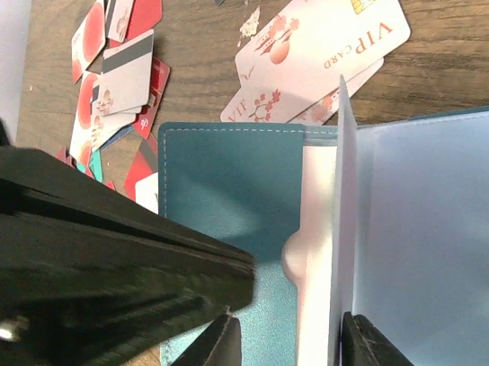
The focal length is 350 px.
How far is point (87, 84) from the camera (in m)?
0.34
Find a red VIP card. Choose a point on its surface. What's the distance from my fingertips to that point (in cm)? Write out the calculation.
Where the fingertips would meet: pixel (290, 335), depth ≈ 9.5 cm
Red VIP card: pixel (159, 72), depth ≈ 24.6 cm
Ahead = object depth − fingertip depth = 24.6 − 9.5 = 15.1 cm
Right of the fingertips ≈ -9.0 cm
Down from the fingertips ≈ -13.1 cm
Total distance = √(ahead² + right² + down²) = √(15.1² + (-9.0)² + (-13.1)²) = 21.9 cm
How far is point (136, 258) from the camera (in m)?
0.09
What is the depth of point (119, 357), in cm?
10.4
